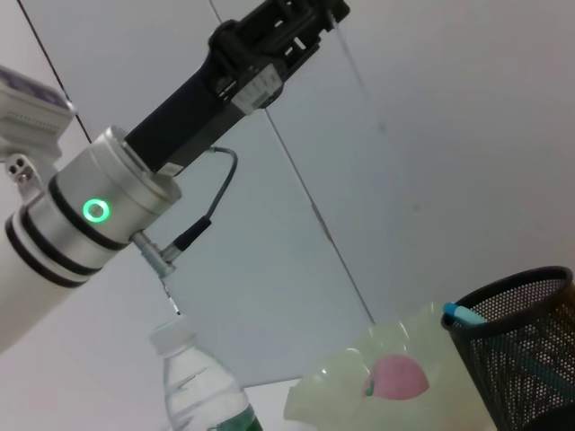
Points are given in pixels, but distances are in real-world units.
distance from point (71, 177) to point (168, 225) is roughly 0.568 m
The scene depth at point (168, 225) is 0.869 m.
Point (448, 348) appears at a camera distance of 0.545 m.
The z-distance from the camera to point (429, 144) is 0.529 m.
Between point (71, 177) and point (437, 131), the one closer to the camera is point (71, 177).
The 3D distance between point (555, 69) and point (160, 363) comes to 0.725 m.
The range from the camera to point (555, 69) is 0.441 m.
